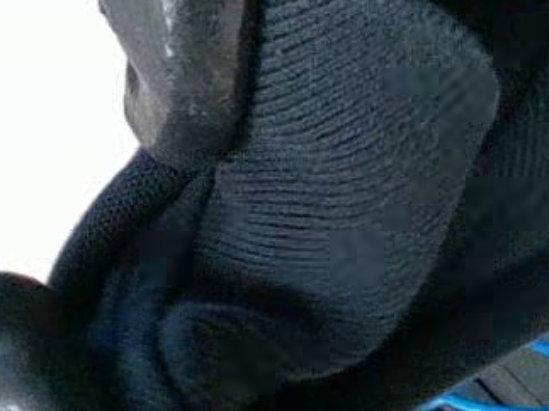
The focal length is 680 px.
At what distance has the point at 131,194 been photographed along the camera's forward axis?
8.2 cm

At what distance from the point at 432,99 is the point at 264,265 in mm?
25

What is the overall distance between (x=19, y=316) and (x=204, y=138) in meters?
0.029

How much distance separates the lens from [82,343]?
0.075 meters

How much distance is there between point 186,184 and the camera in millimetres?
79

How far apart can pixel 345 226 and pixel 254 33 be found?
2.1cm

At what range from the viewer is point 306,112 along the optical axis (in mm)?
61

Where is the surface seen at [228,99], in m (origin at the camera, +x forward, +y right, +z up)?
(0.063, -0.004, 0.010)

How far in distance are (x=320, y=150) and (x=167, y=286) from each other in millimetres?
26

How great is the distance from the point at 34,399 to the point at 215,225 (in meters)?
0.026

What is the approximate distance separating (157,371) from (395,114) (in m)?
0.036

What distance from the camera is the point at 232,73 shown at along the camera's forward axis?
6.1 cm

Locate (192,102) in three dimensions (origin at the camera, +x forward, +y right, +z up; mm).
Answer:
(64, -8, 10)

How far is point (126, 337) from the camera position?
0.245 feet

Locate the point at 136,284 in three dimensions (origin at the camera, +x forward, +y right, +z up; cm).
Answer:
(8.0, -1.6, -0.9)

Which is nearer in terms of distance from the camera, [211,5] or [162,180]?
[211,5]

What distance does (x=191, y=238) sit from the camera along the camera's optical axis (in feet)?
0.260

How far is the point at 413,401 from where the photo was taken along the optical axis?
0.093 m

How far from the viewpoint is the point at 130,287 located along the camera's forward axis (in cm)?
8.0

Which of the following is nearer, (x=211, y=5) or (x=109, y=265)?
(x=211, y=5)
